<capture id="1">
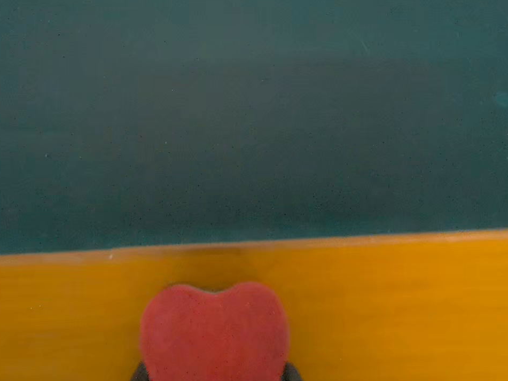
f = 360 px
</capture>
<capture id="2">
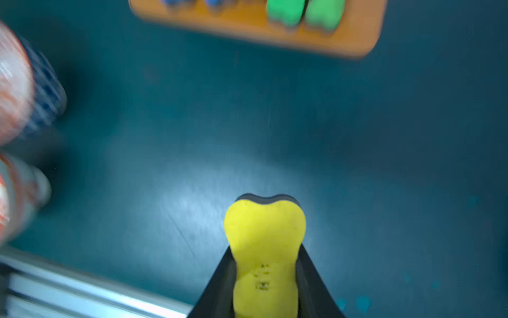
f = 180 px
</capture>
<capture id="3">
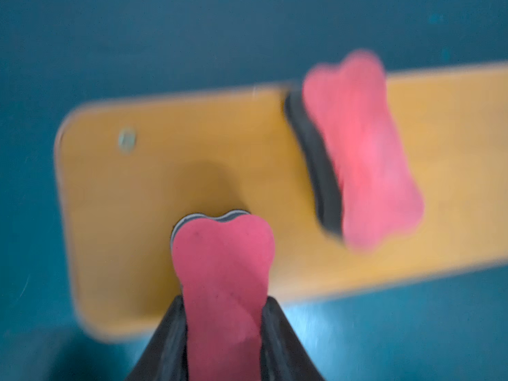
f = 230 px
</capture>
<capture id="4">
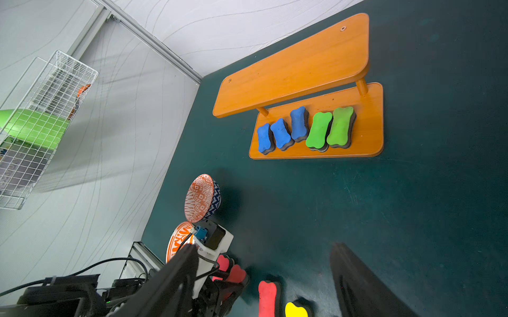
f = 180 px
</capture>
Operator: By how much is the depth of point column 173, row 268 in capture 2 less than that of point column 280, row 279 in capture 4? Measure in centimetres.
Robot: 8.5 centimeters
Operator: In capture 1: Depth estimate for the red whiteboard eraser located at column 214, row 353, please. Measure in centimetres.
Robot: 7.9 centimeters
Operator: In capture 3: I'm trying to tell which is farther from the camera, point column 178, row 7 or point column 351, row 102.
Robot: point column 178, row 7
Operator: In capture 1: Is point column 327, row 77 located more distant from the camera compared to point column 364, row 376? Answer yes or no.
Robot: yes
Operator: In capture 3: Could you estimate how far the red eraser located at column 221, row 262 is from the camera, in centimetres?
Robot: 8.2 centimeters
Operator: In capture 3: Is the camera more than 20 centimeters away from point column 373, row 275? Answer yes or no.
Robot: no
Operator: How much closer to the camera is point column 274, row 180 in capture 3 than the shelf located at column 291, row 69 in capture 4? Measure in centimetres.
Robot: 16.7 centimeters
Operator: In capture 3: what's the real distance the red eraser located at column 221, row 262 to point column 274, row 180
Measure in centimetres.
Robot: 4.8 centimeters
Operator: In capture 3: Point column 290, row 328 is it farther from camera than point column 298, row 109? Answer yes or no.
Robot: no
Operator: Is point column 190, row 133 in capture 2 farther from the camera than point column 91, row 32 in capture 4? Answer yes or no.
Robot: no
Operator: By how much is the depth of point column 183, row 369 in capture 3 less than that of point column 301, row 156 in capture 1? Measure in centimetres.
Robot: 19.0 centimeters
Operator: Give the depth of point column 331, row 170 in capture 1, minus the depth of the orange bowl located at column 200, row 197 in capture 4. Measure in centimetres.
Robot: -20.4 centimeters
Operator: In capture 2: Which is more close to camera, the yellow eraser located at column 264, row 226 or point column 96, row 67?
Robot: the yellow eraser located at column 264, row 226
